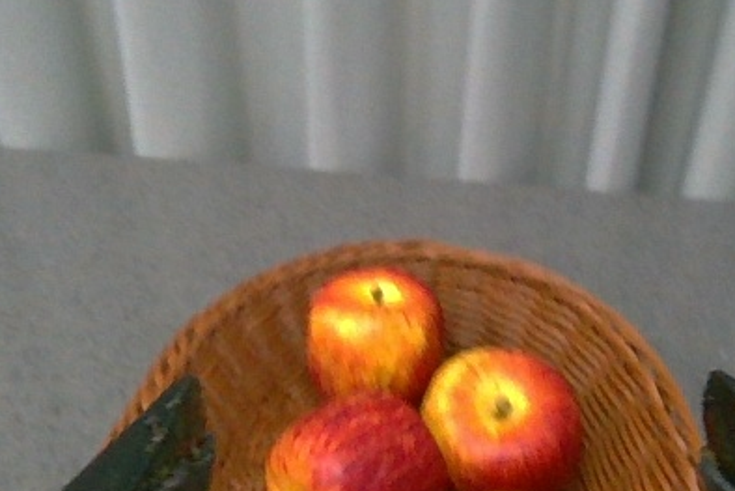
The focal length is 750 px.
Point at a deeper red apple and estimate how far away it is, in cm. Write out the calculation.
Pixel: (502, 417)
Endpoints: (425, 421), (580, 424)
Size in pixels = √((580 - 425)² + (424 - 421)²) = 155 px
True size ≈ 6.4 cm
Depth = focal length · true size / size in pixels = 750 · 6.4 / 155 = 31.0 cm
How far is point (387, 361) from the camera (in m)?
0.342
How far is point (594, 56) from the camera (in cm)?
60.0
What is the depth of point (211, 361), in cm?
36.6
